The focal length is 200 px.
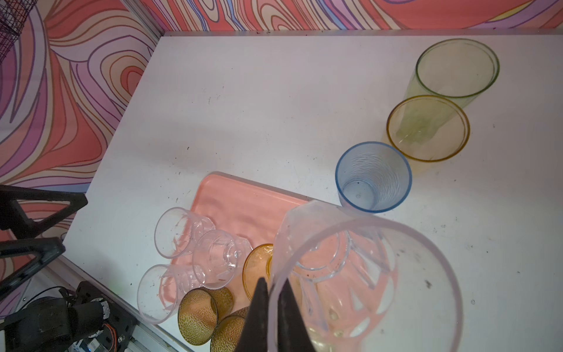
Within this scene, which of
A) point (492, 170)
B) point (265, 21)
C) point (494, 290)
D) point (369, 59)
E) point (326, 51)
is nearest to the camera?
point (494, 290)

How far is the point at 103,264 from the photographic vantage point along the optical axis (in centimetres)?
49.2

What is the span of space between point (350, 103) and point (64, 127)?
0.77m

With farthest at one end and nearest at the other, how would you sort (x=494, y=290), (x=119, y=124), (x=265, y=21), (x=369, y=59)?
(x=119, y=124) → (x=265, y=21) → (x=369, y=59) → (x=494, y=290)

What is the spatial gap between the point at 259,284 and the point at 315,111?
16.49 inches

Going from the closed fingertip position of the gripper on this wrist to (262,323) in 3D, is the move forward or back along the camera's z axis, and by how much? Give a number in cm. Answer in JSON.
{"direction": "back", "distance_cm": 3.2}

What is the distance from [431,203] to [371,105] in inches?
8.17

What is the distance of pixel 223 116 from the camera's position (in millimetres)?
516

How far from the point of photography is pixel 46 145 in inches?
20.99

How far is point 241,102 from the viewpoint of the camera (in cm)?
51.1

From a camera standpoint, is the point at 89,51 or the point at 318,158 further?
the point at 89,51

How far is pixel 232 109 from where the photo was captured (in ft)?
1.68

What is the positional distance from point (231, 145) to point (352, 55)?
348 millimetres

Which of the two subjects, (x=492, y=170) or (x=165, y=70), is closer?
(x=492, y=170)

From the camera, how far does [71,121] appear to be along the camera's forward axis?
0.57 meters

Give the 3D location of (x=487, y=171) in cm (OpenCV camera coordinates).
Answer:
(35.8, -0.6, 32.6)

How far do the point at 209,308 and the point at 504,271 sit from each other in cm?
44.3

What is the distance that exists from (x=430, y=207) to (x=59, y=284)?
34.05 inches

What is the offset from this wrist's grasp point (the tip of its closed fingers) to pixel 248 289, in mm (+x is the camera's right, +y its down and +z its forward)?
(-35, 107, 197)

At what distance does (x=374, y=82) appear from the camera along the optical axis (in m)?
0.43

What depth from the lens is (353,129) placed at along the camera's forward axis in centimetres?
41.1

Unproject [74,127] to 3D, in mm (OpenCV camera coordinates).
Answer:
(-577, -133, 577)

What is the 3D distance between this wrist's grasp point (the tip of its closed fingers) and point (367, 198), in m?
0.32

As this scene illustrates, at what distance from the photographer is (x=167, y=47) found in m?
0.66

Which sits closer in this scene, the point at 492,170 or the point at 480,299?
the point at 480,299

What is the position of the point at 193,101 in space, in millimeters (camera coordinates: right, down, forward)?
(-221, -197, 560)

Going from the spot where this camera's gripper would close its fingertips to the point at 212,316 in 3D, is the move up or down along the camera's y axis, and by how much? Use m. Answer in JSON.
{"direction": "down", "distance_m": 0.153}
